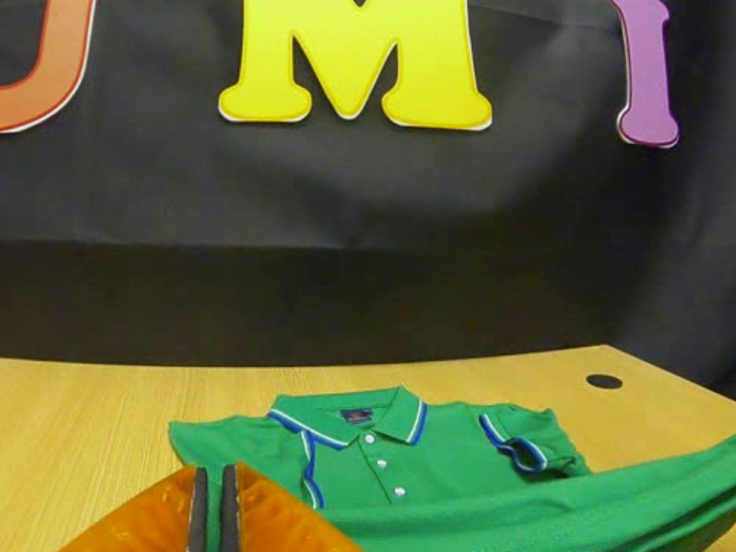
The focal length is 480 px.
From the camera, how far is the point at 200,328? About 511 millimetres.
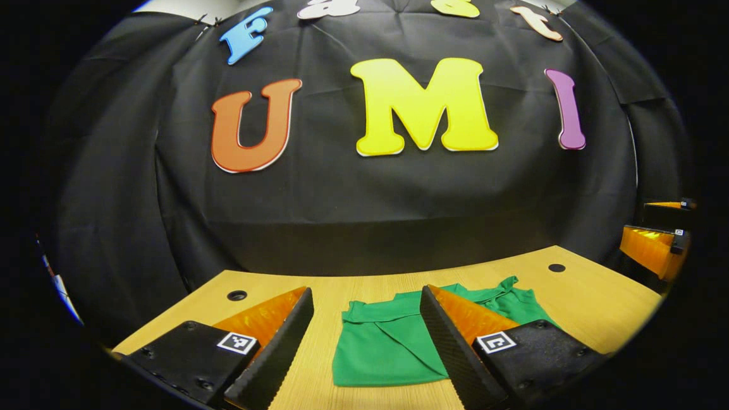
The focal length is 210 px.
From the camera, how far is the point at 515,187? About 408 millimetres.
